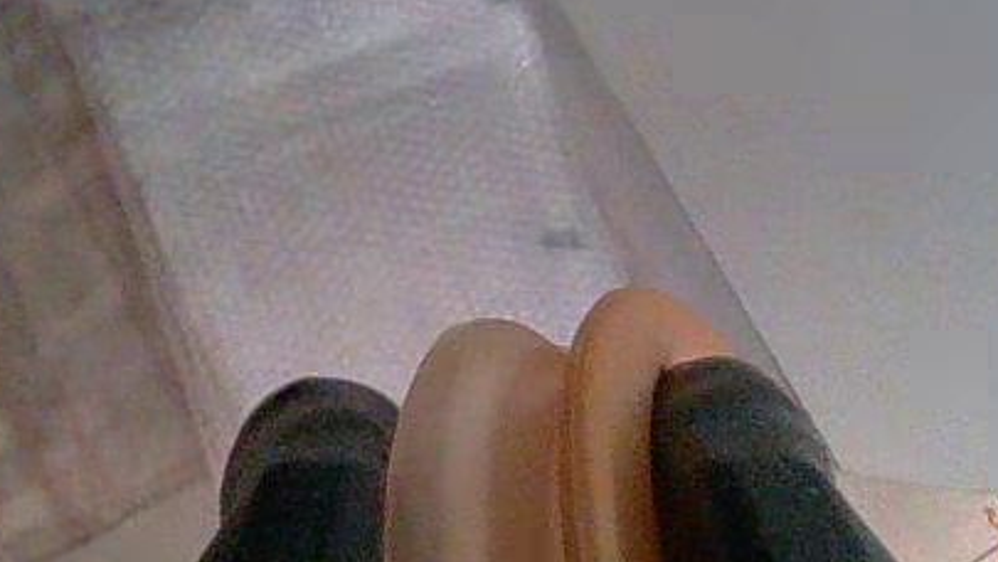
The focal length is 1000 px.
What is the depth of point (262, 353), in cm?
64.0
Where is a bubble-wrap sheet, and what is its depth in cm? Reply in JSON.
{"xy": [333, 122], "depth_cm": 64.4}
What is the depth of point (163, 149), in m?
0.64
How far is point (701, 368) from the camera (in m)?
0.09
